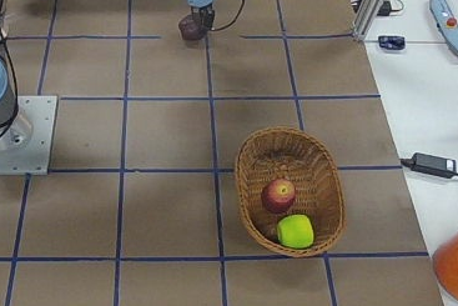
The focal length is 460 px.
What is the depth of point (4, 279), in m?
1.04
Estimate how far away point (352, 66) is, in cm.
135.6
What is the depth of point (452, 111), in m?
1.37
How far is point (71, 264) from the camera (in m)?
1.06
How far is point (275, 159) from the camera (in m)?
1.18
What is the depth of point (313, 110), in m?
1.28
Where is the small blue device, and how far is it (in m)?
(384, 41), 1.494 m
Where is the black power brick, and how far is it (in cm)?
(419, 161), 126.1 cm
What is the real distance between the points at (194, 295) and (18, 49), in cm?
91.5
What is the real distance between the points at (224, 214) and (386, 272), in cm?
38.8
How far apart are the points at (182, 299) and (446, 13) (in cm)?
132.7
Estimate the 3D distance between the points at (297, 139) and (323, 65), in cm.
34.0
